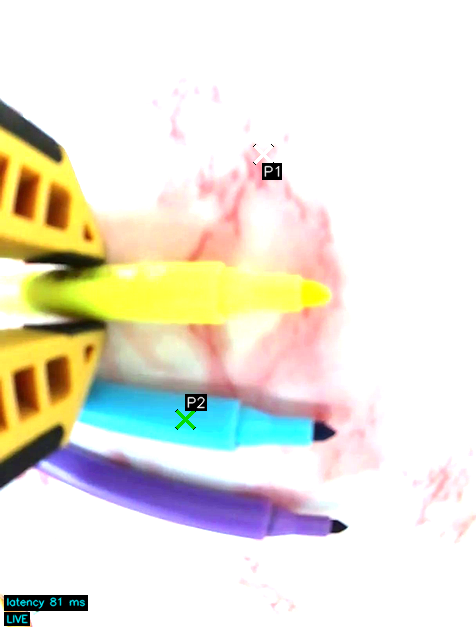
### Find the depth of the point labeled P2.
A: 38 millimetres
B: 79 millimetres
B

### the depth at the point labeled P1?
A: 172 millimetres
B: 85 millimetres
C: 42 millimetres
B

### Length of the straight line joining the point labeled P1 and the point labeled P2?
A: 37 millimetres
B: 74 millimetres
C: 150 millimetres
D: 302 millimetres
B

